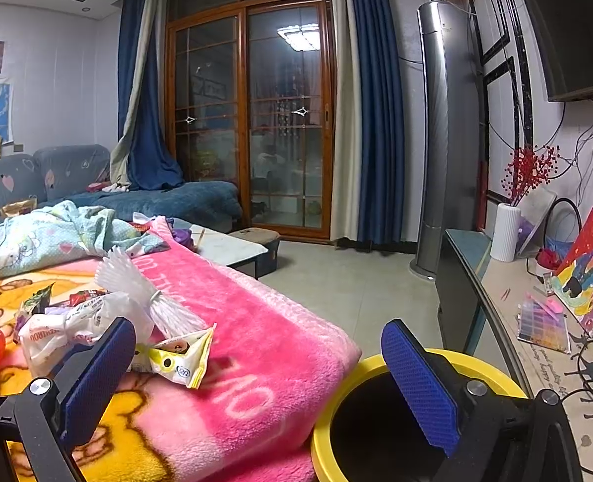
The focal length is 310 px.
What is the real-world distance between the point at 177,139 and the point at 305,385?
9.876ft

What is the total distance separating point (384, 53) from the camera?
179.7 centimetres

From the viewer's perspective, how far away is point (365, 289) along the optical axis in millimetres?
1726

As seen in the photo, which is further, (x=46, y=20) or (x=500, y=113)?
(x=46, y=20)

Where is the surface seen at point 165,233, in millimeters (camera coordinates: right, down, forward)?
(-381, -23, 832)

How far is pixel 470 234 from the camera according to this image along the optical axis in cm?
123.8

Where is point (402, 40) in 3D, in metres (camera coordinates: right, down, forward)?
(0.838, -1.467, 1.817)

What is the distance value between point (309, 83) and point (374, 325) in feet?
6.62

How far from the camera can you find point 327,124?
92.38 inches

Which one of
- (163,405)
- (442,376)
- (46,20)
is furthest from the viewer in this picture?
(46,20)

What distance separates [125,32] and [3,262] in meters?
3.07

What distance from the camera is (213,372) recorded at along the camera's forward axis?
10.91 inches

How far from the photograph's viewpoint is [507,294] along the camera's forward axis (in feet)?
2.26

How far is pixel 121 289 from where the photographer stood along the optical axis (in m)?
0.30

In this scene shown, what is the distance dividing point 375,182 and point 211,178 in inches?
61.78

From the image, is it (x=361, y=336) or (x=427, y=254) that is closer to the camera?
(x=361, y=336)

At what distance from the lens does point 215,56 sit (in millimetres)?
2405

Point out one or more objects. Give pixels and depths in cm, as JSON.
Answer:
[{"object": "bin", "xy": [322, 463], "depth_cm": 22.2}]
